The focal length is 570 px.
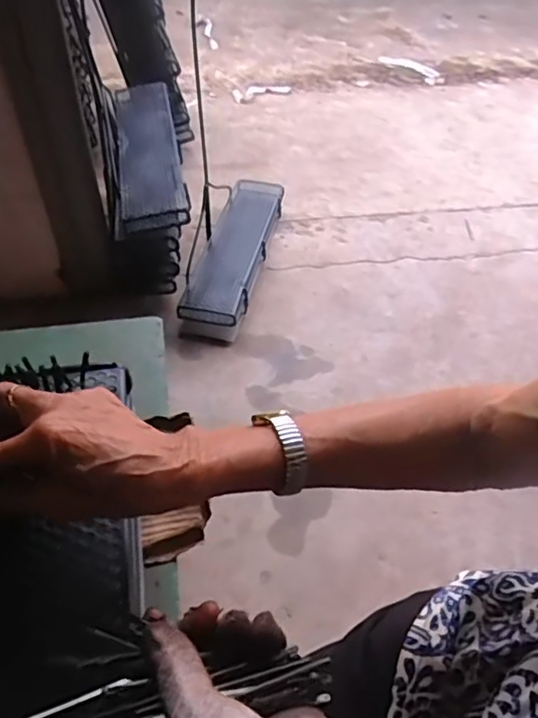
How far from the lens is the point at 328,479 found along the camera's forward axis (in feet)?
1.295

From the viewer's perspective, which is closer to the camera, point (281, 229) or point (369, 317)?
point (369, 317)

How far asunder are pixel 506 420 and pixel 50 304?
145.5cm

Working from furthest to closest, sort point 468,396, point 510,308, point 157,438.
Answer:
point 510,308 > point 468,396 > point 157,438

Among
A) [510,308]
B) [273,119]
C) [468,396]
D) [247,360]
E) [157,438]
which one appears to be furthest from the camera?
[273,119]

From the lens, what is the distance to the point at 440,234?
1.790 m

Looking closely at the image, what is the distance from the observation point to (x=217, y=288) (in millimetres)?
1539

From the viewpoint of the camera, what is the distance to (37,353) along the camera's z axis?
1.998 feet

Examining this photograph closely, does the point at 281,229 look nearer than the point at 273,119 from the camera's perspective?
Yes

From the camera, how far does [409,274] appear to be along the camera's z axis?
164.8 centimetres

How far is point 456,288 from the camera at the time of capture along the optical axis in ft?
5.355

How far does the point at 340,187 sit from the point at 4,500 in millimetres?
1872

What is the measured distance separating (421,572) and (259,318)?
0.724 m

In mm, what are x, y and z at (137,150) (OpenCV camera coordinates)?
(-339, -536, 1468)

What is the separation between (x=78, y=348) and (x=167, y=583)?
269 mm

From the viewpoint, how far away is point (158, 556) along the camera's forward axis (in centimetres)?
46.6

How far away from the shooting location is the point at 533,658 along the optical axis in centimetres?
37.0

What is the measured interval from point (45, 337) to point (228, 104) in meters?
2.175

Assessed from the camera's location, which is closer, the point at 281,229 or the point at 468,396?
the point at 468,396

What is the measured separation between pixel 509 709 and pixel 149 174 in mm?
1357

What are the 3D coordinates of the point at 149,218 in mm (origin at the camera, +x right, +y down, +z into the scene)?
(-269, -316, 1286)

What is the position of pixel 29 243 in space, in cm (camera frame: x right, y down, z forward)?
(-59.3, -28.7, 141.6)

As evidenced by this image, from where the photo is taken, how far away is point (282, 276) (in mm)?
1624
